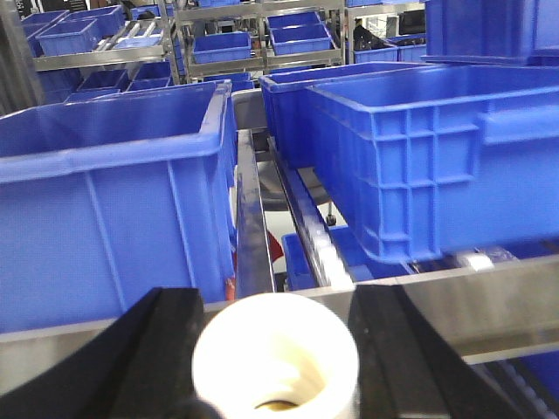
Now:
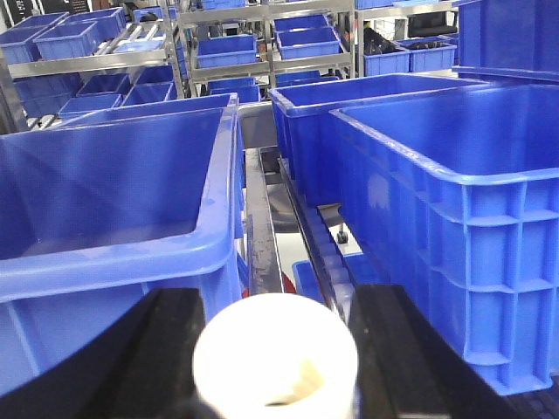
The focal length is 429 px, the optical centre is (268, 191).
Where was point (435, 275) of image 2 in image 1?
[364, 185]
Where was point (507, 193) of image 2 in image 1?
[401, 118]
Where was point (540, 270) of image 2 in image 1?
[427, 173]
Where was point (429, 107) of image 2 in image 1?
[387, 84]
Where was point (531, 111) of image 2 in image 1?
[471, 87]
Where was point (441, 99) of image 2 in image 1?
[397, 77]
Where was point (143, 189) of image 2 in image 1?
hidden
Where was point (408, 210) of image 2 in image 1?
[349, 146]
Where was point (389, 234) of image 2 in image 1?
[342, 171]
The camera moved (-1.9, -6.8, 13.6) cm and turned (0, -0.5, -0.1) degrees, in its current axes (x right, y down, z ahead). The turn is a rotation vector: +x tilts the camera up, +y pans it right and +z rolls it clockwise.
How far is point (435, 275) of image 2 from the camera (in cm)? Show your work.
Match in image 1: (364, 185)
Lens distortion: small
Without the rotation = (364, 185) rotated by (0, 0.5, 0.1) degrees = (368, 185)
Shift in y = 185 - 275 = -90 px
Pixels from centre = 185 - 191 = -6 px
Depth = (focal length × move down - pixels from centre × move ahead) / shift = (429 × (-6.8) - (-6) × 13.6) / (-90) = (-2917.2 - (-81.6)) / (-90) = -2835.6 / (-90) = 31.5 cm
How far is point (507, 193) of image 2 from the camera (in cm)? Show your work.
Match in image 1: (401, 118)
Lens distortion: small
Without the rotation = (401, 118) rotated by (0, 0.5, 0.1) degrees = (405, 118)
Shift in x = 405 - 507 = -102 px
Pixels from centre = 405 - 268 = 137 px
Depth = (focal length × move right - pixels from centre × move ahead) / shift = (429 × (-1.9) - 137 × 13.6) / (-102) = (-815.1 - 1863.2) / (-102) = -2678.3 / (-102) = 26.3 cm
